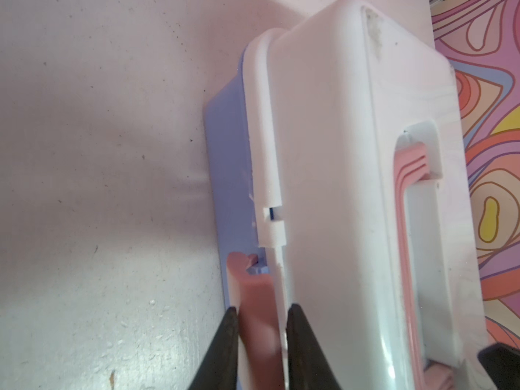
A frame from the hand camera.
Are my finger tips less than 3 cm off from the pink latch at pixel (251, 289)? yep
